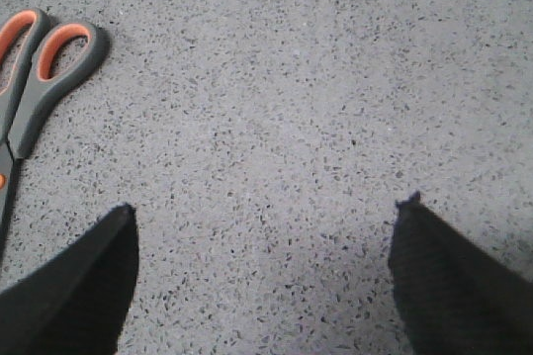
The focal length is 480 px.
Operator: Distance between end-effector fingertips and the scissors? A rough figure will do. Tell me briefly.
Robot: Distance from the fingertips to the scissors: 23 centimetres.
